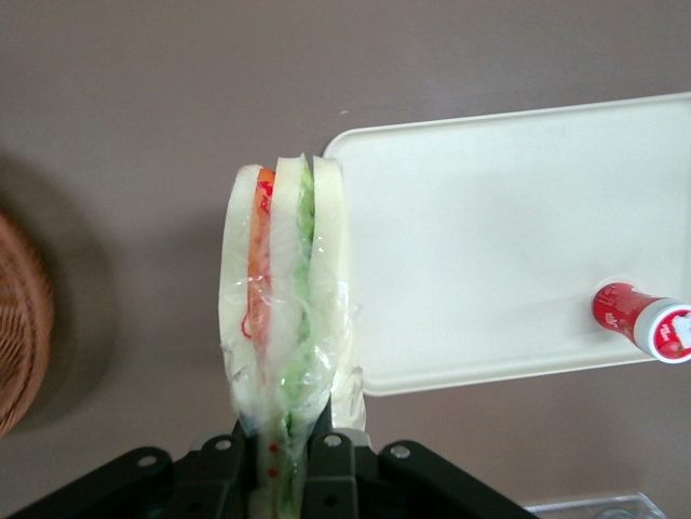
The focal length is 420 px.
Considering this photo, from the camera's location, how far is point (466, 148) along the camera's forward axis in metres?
0.40

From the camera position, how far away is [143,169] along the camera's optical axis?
0.39m

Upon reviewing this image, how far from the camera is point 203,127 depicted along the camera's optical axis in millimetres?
384

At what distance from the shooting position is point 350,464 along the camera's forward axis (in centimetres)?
10.7

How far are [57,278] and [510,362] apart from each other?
46.8cm

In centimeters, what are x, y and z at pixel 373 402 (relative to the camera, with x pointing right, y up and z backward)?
(2.6, -14.8, -44.9)

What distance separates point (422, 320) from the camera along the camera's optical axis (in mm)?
432

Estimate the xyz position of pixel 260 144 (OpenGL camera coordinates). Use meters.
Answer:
(-0.082, 0.112, -0.390)

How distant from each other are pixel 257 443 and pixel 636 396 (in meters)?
0.50

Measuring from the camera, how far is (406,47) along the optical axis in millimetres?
377

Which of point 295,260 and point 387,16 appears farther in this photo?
point 387,16

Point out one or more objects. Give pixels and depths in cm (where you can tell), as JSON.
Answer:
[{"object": "basket", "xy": [19, 324]}, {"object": "sandwich", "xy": [284, 304], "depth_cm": 13.1}]

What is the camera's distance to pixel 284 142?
1.281ft

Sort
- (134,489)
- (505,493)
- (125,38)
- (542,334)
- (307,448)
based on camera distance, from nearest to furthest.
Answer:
1. (134,489)
2. (307,448)
3. (125,38)
4. (542,334)
5. (505,493)

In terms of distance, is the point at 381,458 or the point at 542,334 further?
the point at 542,334

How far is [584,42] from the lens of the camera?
0.38 metres

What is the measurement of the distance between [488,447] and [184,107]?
0.47 metres

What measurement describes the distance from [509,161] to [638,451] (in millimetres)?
371
